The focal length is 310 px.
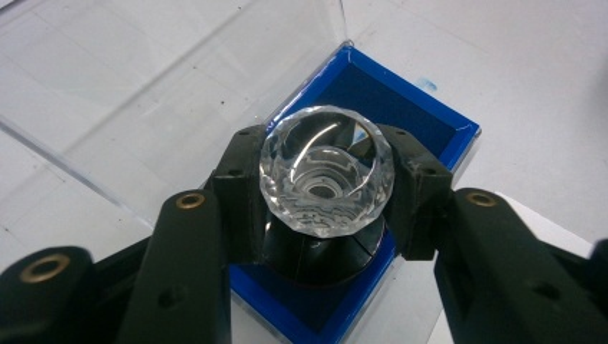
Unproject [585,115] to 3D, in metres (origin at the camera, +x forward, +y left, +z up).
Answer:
(0.181, -0.164, 0.033)

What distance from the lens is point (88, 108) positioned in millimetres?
168

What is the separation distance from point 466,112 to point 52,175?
0.222 metres

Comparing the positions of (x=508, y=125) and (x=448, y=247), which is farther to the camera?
(x=508, y=125)

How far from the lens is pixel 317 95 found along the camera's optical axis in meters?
0.158

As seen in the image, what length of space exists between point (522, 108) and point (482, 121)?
2.8 centimetres

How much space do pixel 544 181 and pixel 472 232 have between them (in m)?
0.133

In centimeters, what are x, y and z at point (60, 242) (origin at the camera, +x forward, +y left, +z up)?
(14.0, 11.1, -3.2)

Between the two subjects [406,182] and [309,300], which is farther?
[309,300]

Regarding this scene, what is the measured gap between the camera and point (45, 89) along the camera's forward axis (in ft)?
0.560

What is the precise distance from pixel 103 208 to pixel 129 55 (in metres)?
0.094

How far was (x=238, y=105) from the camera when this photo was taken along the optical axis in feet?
0.566

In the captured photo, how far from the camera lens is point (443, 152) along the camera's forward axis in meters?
0.150

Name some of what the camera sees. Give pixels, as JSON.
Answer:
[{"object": "stamp", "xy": [326, 172]}]

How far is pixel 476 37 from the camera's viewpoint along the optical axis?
0.200m

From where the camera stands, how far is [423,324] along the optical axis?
0.135 m

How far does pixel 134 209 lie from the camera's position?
0.485 ft

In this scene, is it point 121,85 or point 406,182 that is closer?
point 406,182
